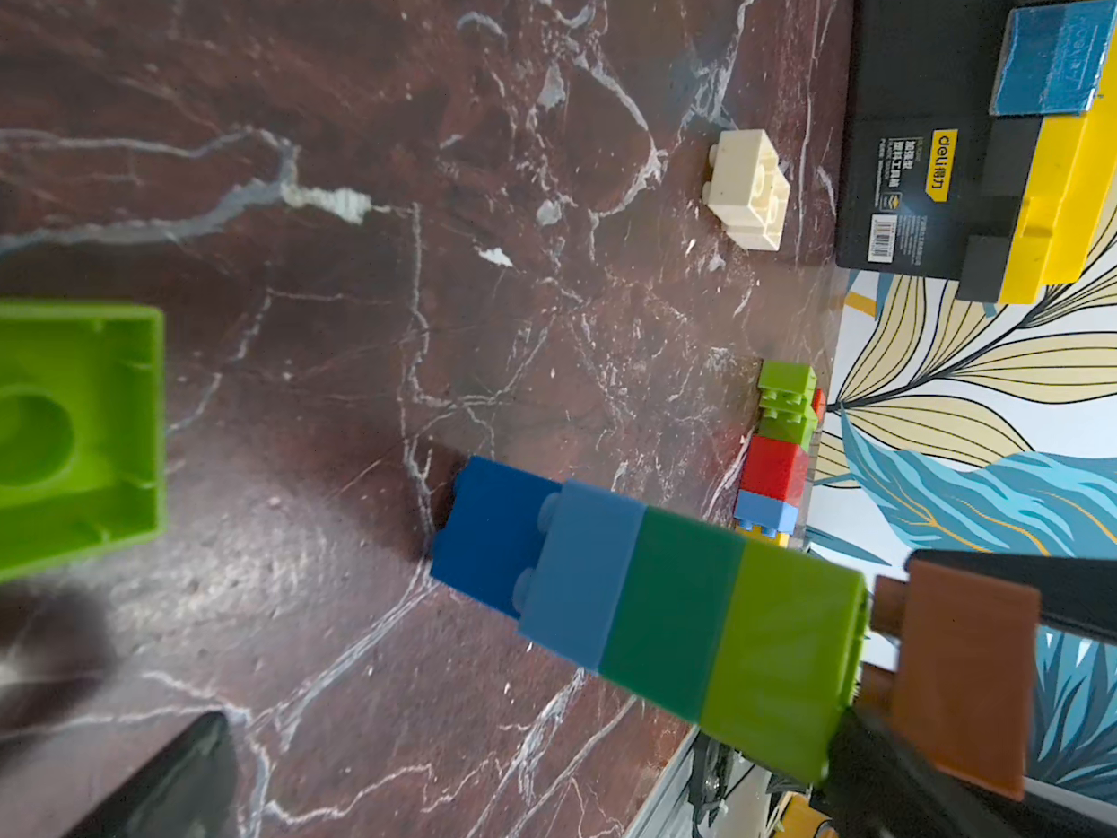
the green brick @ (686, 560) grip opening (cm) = 2
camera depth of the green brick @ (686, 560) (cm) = 11
